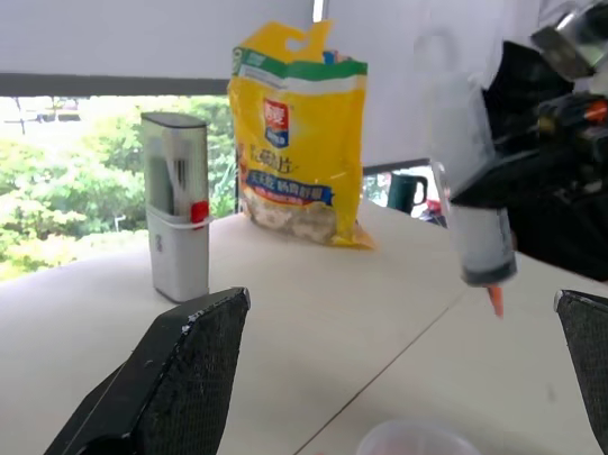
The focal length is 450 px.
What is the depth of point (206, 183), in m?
0.425
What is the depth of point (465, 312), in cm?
55.3
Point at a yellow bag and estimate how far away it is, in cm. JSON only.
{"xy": [296, 100], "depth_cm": 55.0}
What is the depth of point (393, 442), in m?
0.262
